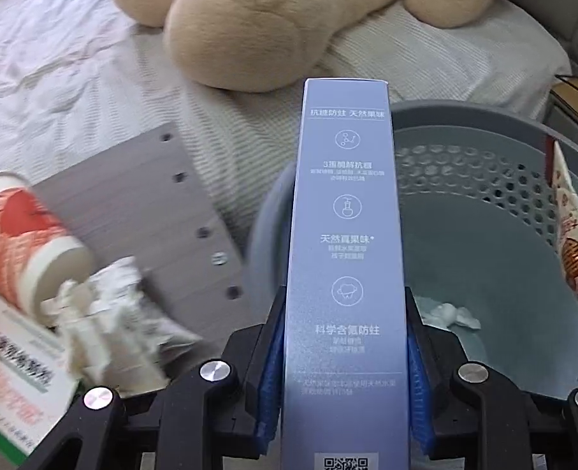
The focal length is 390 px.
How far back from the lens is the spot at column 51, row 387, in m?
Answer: approximately 0.159 m
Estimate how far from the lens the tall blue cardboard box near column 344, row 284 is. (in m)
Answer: approximately 0.101 m
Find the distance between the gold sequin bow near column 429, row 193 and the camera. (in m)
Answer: I can't answer that: there isn't a gold sequin bow in the photo.
